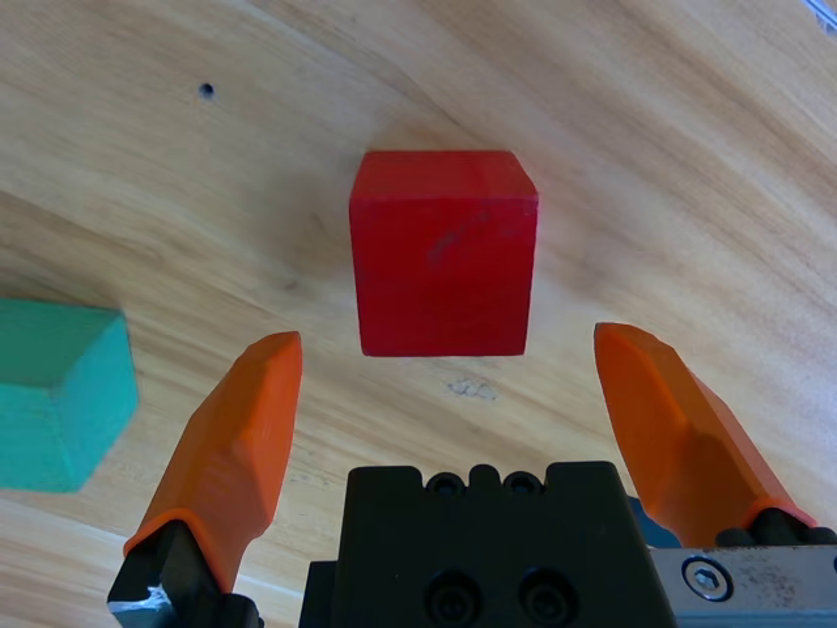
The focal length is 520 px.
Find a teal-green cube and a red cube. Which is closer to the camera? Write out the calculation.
Teal-green cube: at (52, 390), depth ≈ 13.4 cm
Red cube: at (444, 250), depth ≈ 11.1 cm
Comparison: 11.1 < 13.4
Closer: red cube
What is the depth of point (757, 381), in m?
0.18
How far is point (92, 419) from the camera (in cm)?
15.5
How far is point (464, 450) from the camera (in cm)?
19.8
